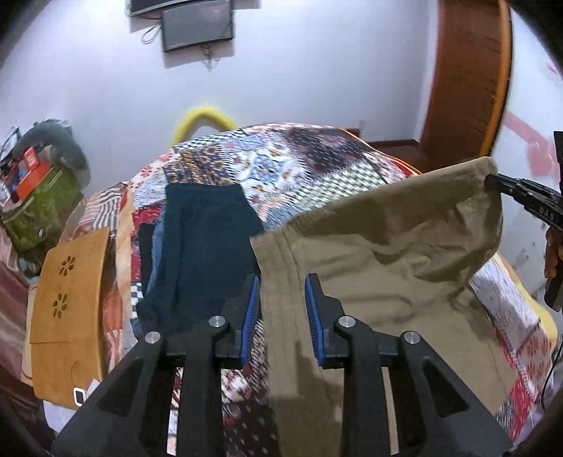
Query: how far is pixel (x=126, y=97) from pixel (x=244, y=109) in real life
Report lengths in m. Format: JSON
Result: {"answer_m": 0.788}
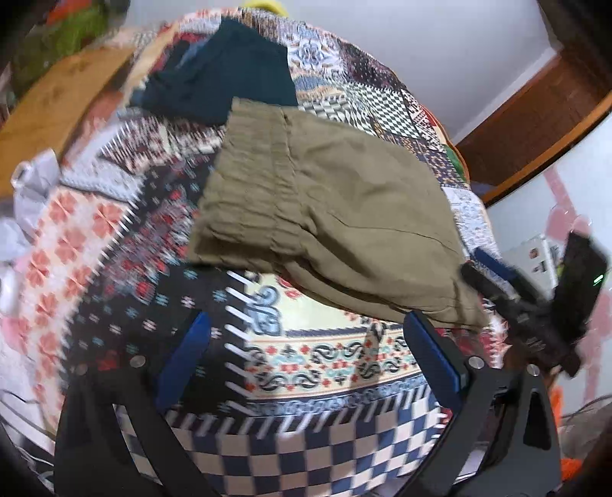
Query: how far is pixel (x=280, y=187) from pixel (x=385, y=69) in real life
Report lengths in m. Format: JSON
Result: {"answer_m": 0.738}
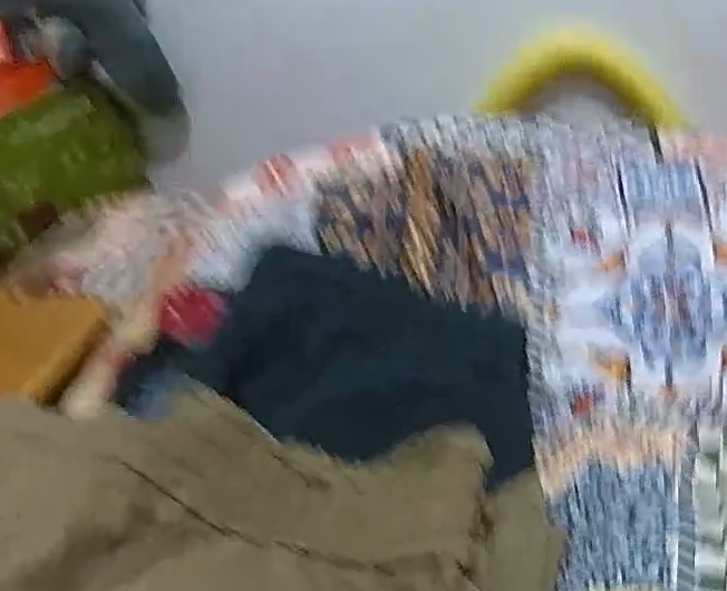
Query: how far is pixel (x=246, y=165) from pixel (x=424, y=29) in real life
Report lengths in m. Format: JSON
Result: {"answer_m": 0.552}
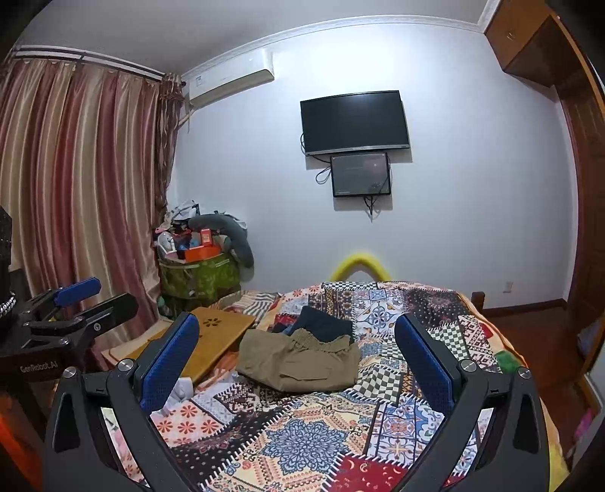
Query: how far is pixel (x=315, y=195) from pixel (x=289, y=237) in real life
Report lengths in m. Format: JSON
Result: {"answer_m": 0.388}
